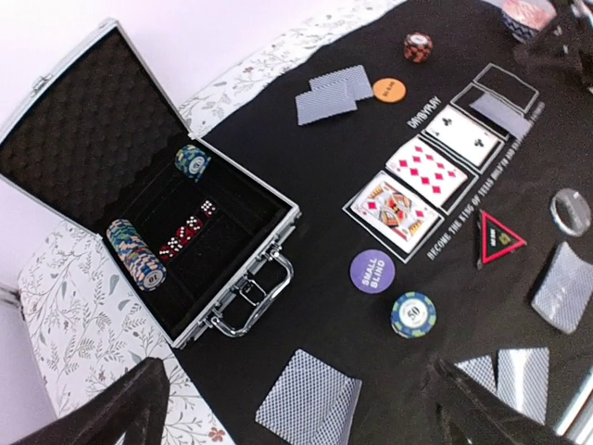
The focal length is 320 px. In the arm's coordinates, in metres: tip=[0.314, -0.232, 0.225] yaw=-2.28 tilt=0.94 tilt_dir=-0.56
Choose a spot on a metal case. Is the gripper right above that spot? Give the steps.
Metal case: at (242, 283)
Spot straight below the gripper: (341, 371)
Error right in the picture ≈ -0.097 m
Error up in the picture ≈ 0.092 m
Picture right, in the arm's axes = (cos(yaw), sin(yaw)) = (cos(-2.28), sin(-2.28)) = (-0.651, -0.759)
Picture up, in the arm's axes = (-sin(yaw), cos(yaw)) = (0.759, -0.651)
Move = error right × picture right + error up × picture up = -0.097 × (-0.651, -0.759) + 0.092 × (0.759, -0.651) = (0.133, 0.014) m
Target = tip + move = (0.314, -0.232) + (0.133, 0.014) = (0.447, -0.218) m
Length of the move = √(0.133² + 0.014²) = 0.134 m
Lined up (within 0.02 m)? 0.134 ≥ 0.02, so no
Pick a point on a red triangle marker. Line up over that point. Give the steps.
Red triangle marker: at (498, 240)
Spot straight below the gripper: (341, 371)
Error right in the picture ≈ 0.184 m
Error up in the picture ≈ 0.117 m
Picture right, in the arm's axes = (cos(yaw), sin(yaw)) = (cos(-2.28), sin(-2.28)) = (-0.651, -0.759)
Picture up, in the arm's axes = (-sin(yaw), cos(yaw)) = (0.759, -0.651)
Move = error right × picture right + error up × picture up = 0.184 × (-0.651, -0.759) + 0.117 × (0.759, -0.651) = (-0.031, -0.216) m
Target = tip + move = (0.314, -0.232) + (-0.031, -0.216) = (0.283, -0.448) m
Length of the move = √((-0.031)² + (-0.216)²) = 0.218 m
Lined up to begin with (within 0.02 m)? 0.218 ≥ 0.02, so no
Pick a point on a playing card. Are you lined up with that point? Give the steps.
Playing card: at (414, 162)
Spot straight below the gripper: (341, 371)
Error right in the picture ≈ 0.105 m
Error up in the picture ≈ 0.229 m
Picture right, in the arm's axes = (cos(yaw), sin(yaw)) = (cos(-2.28), sin(-2.28)) = (-0.651, -0.759)
Picture up, in the arm's axes = (-sin(yaw), cos(yaw)) = (0.759, -0.651)
Move = error right × picture right + error up × picture up = 0.105 × (-0.651, -0.759) + 0.229 × (0.759, -0.651) = (0.105, -0.229) m
Target = tip + move = (0.314, -0.232) + (0.105, -0.229) = (0.419, -0.461) m
Length of the move = √(0.105² + (-0.229)²) = 0.252 m
Lined up (within 0.02 m)? 0.252 ≥ 0.02, so no
